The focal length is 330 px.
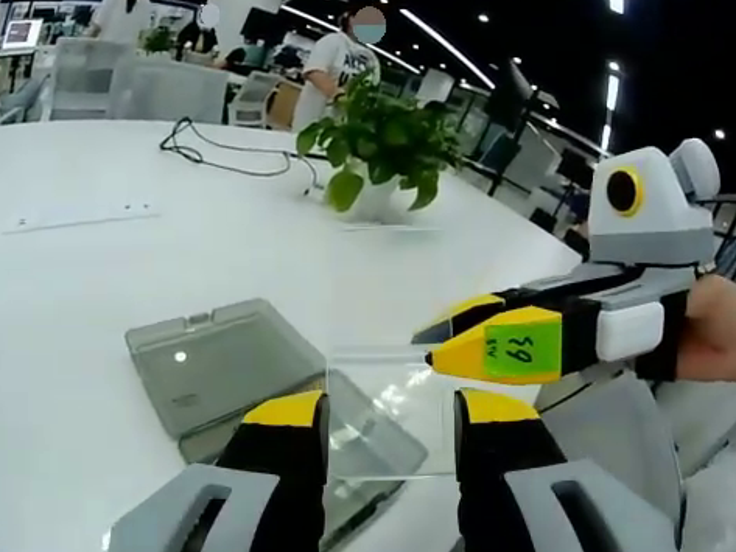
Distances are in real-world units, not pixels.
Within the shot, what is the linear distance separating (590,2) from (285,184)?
12.180ft

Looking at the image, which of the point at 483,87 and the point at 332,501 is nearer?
the point at 332,501

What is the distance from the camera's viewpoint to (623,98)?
3101mm

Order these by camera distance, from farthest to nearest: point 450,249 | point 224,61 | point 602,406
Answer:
point 224,61 → point 450,249 → point 602,406

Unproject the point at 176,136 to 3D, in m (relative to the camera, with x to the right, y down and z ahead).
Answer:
(-0.542, -0.374, 0.740)

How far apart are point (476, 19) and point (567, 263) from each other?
13.922ft

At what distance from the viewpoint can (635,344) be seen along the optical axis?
95mm

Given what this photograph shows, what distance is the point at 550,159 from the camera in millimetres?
4846

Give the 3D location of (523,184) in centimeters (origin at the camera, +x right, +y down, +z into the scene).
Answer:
(279.8, -162.4, 526.3)

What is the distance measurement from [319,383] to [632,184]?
27.4 cm

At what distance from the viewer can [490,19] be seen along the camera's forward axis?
3228 millimetres

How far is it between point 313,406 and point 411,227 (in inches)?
28.26

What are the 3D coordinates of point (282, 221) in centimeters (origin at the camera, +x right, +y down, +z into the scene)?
(-15.5, -9.6, 57.3)

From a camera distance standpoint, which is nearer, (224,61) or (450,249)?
(450,249)

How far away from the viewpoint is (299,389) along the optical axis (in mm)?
261

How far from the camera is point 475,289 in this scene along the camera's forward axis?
2.082 ft

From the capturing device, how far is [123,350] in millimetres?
244

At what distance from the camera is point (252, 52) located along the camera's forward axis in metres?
2.961

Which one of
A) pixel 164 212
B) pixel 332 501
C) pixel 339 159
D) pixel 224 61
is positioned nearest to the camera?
pixel 332 501

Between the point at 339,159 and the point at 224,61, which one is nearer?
the point at 339,159

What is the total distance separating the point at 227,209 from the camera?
0.535 meters

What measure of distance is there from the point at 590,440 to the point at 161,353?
415 millimetres

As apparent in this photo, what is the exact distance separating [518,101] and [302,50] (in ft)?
14.048
